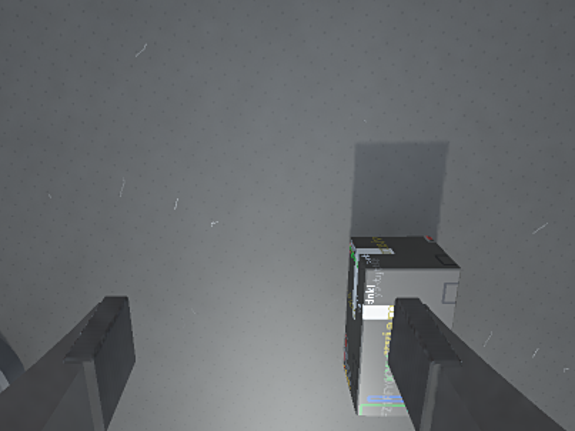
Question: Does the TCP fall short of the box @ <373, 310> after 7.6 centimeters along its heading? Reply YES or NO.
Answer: YES

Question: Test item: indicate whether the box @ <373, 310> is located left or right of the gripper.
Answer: right

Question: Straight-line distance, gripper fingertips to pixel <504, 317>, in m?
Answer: 0.229

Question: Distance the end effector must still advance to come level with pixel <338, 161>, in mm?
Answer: 144

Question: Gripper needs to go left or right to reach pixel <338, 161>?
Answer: right

